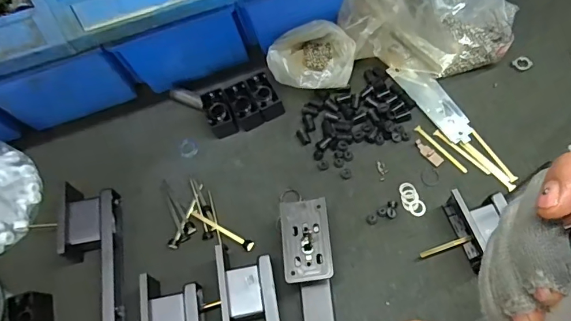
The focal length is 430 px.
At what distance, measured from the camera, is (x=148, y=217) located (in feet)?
1.78

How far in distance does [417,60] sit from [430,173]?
0.15 meters

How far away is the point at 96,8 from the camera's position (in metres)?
0.42

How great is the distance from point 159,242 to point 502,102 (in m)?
0.45

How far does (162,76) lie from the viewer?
0.59 metres

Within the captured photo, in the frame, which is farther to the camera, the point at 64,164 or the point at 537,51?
the point at 64,164

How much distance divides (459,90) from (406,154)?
0.12 meters

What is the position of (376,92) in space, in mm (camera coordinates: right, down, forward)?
(118, -86, 543)

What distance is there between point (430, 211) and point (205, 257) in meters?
0.26

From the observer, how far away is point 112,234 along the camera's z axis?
51.6cm

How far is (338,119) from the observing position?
54.2 centimetres

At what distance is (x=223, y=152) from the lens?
22.32 inches

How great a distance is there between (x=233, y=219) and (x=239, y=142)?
105 millimetres

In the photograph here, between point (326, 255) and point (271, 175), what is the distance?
0.464 ft

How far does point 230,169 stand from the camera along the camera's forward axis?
554mm

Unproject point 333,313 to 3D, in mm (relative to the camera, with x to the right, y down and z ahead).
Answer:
(53, 162, 451)

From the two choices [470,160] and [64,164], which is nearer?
[470,160]

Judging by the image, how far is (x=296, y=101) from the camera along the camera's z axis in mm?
565

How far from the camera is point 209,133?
579mm

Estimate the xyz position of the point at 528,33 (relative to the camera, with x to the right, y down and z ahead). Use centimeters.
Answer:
(32.7, -17.1, 54.6)

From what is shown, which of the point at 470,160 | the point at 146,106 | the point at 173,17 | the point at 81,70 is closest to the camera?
the point at 173,17

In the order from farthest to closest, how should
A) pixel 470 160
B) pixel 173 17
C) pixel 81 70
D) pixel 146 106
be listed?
pixel 146 106
pixel 81 70
pixel 470 160
pixel 173 17

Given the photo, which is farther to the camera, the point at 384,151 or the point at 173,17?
the point at 384,151
